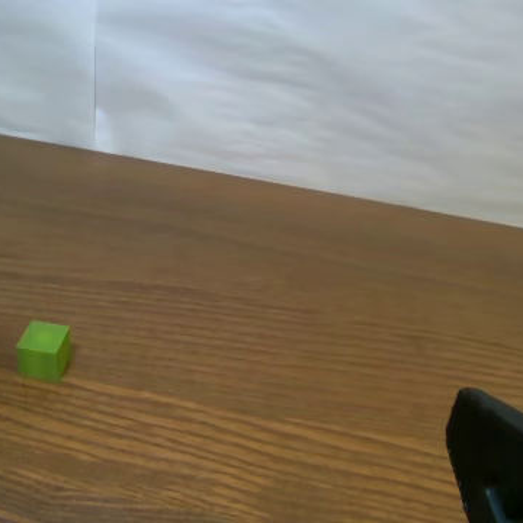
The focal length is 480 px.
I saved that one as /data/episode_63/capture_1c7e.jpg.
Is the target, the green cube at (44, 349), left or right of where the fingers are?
Left.

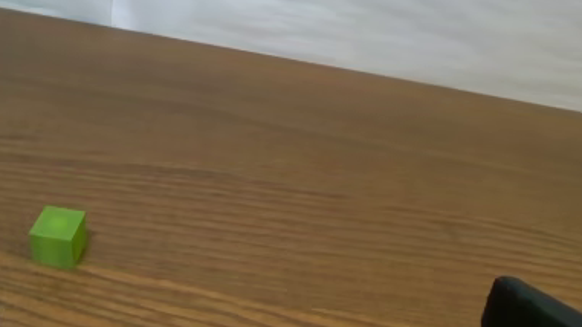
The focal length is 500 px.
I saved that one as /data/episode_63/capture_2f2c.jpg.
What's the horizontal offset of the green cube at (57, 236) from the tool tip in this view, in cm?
Left by 11.2 cm.

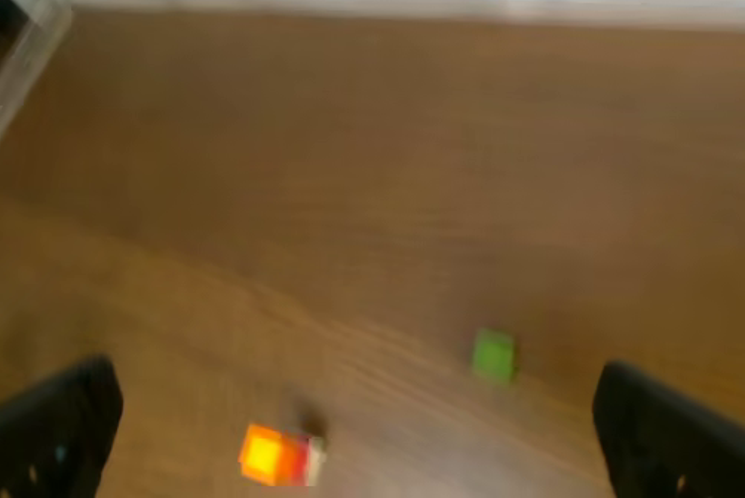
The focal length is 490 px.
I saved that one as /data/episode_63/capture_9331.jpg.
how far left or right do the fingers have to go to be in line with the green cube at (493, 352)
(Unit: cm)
Right by 10.2 cm.

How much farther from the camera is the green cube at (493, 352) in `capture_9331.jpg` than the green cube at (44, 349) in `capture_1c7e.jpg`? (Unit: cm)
6.5 cm.

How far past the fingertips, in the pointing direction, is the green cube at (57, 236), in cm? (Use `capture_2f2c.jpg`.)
16.7 cm.

